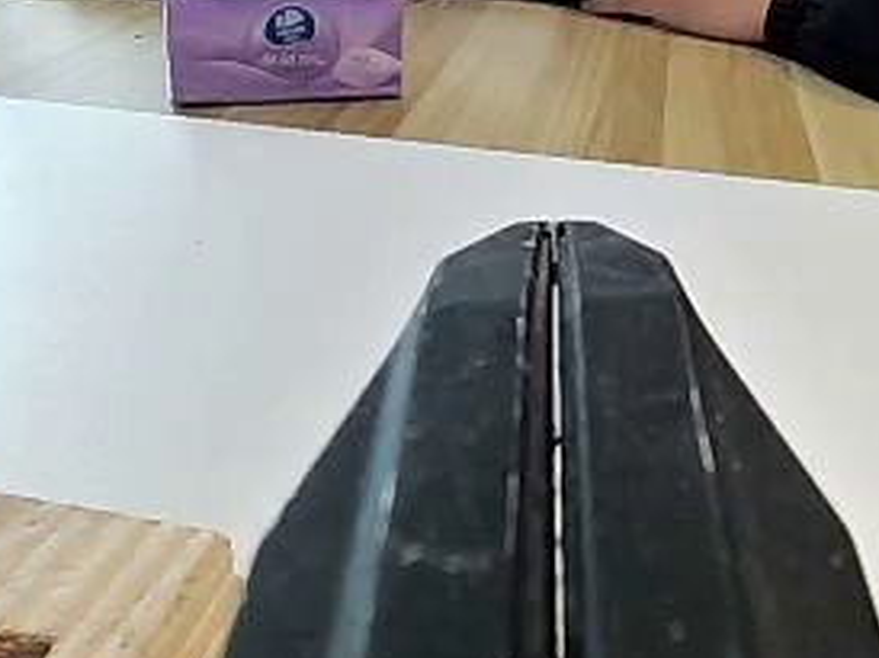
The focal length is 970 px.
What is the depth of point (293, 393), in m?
0.29
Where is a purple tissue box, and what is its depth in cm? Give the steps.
Pixel: (258, 27)
Edge pixels: (165, 27), (402, 27)
Apparent span = 402 - 165 = 237 px
Actual span: about 12.2 cm
Distance from the camera = focal length * actual span / apparent span = 970 * 12.2 / 237 = 49.9 cm
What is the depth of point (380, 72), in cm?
54.2
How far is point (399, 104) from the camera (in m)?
0.55
